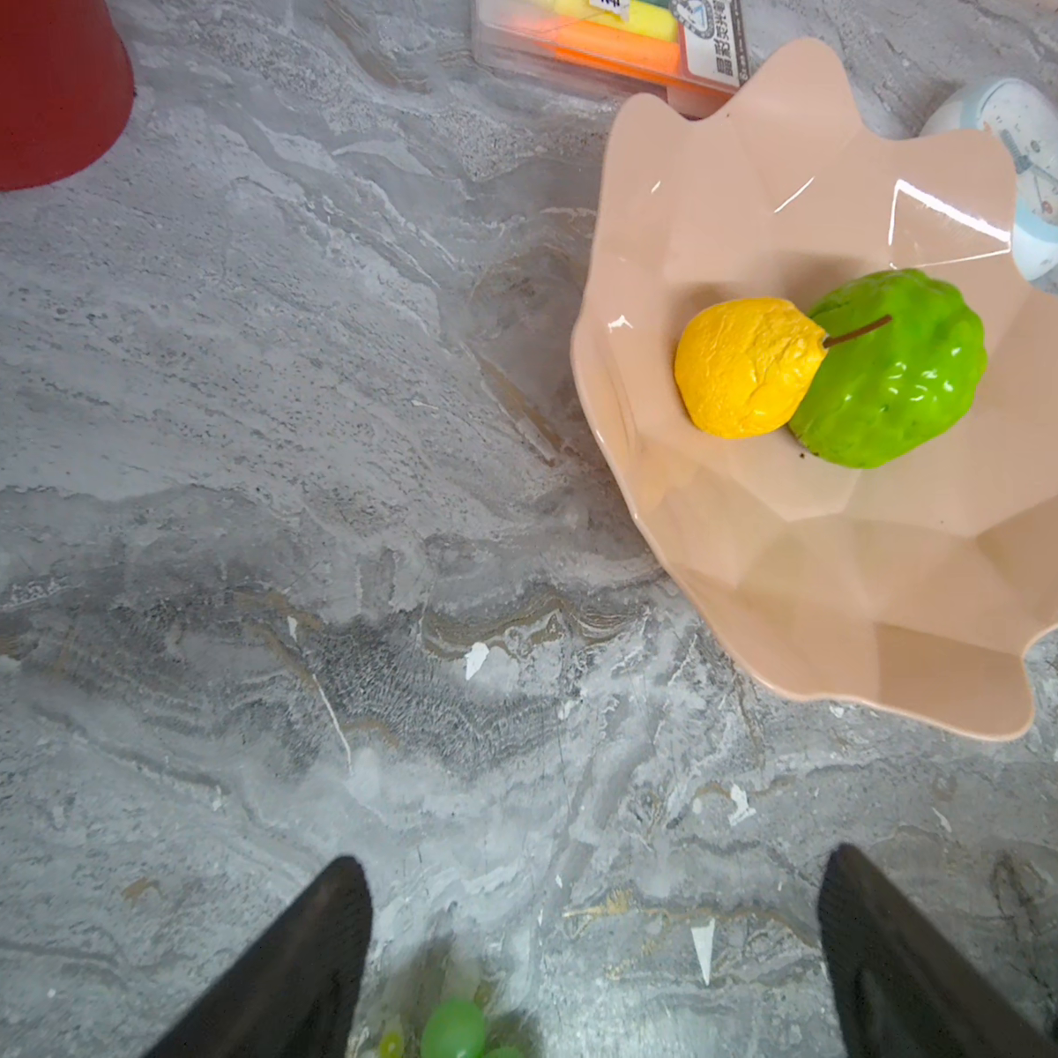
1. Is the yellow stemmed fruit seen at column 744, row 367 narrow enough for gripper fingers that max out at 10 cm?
yes
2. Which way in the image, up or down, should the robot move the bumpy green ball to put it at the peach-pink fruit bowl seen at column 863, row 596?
down
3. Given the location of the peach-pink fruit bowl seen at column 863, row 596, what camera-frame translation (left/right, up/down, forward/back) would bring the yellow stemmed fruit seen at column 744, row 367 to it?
5.9 cm right, 8.1 cm down, 3.4 cm forward
